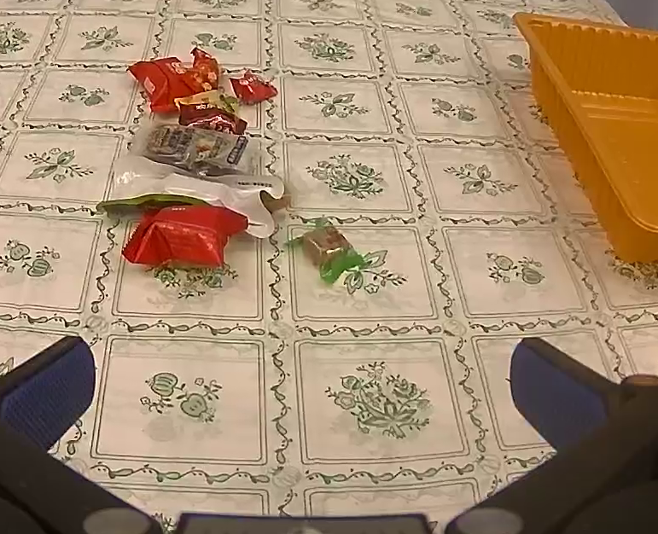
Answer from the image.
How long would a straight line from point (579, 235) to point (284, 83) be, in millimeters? 265 mm.
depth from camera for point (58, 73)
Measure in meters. 0.486 m.
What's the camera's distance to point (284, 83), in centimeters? 51.1 cm.
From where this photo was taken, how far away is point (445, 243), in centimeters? 41.0 cm.
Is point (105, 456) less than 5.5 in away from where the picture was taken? No.
